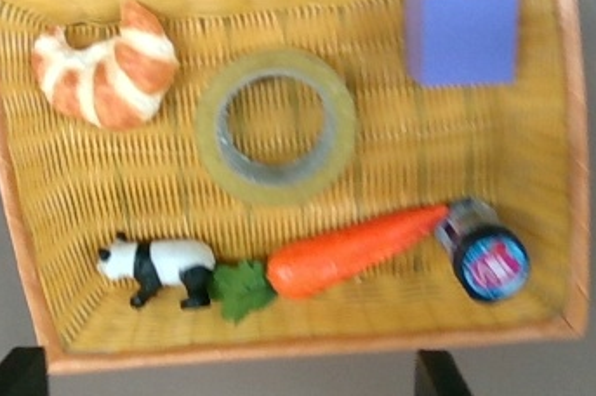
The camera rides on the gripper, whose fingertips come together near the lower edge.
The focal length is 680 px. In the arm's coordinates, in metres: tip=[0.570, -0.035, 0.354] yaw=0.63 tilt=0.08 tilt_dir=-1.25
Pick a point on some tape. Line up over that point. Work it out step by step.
Tape: pixel (258, 183)
Spot straight below the gripper: (271, 144)
Offset right in the image ≈ -0.010 m
Offset up in the image ≈ -0.020 m
Image right, in the arm's axes = (cos(yaw), sin(yaw)) = (cos(0.63), sin(0.63)) = (0.808, 0.589)
Image up, in the arm's axes = (-sin(yaw), cos(yaw)) = (-0.589, 0.808)
Move = offset right · image right + offset up · image up = -0.010 · (0.808, 0.589) + (-0.020) · (-0.589, 0.808) = (0.004, -0.022) m
New position = tip + move = (0.570, -0.035) + (0.004, -0.022) = (0.574, -0.057) m
Distance to move = √(0.004² + (-0.022)²) = 0.022 m
Already lined up (within 0.02 m)? 0.022 ≥ 0.02, so no
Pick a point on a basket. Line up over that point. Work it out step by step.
Basket: pixel (508, 145)
Spot straight below the gripper: (271, 144)
Offset right in the image ≈ 0.176 m
Offset up in the image ≈ -0.002 m
Image right, in the arm's axes = (cos(yaw), sin(yaw)) = (cos(0.63), sin(0.63)) = (0.808, 0.589)
Image up, in the arm's axes = (-sin(yaw), cos(yaw)) = (-0.589, 0.808)
Move = offset right · image right + offset up · image up = 0.176 · (0.808, 0.589) + (-0.002) · (-0.589, 0.808) = (0.143, 0.102) m
New position = tip + move = (0.570, -0.035) + (0.143, 0.102) = (0.713, 0.067) m
Distance to move = √(0.143² + 0.102²) = 0.176 m
Already lined up (within 0.02 m)? 0.176 ≥ 0.02, so no
